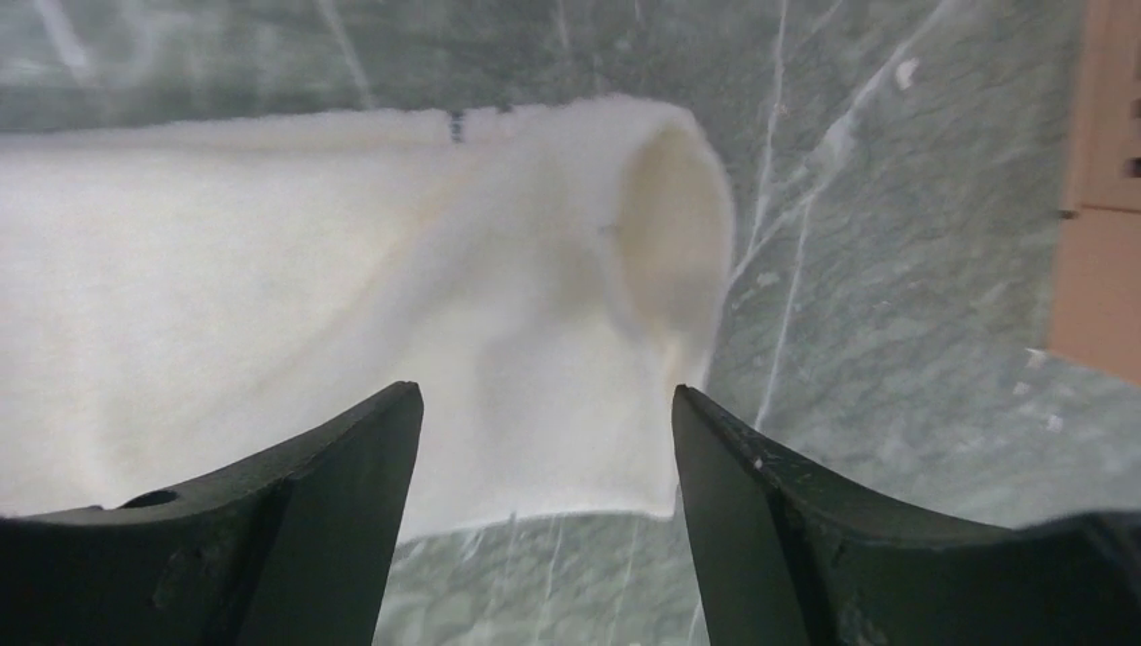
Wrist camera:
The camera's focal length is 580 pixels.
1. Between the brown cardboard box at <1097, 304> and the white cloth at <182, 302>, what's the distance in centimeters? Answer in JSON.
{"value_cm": 34}
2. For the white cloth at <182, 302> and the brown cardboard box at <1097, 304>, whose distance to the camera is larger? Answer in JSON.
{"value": "brown cardboard box"}
